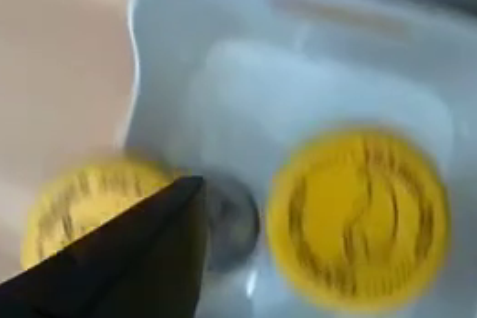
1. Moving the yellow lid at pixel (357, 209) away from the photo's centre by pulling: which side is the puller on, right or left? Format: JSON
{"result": "right"}
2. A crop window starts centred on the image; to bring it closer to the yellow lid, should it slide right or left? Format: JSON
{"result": "right"}
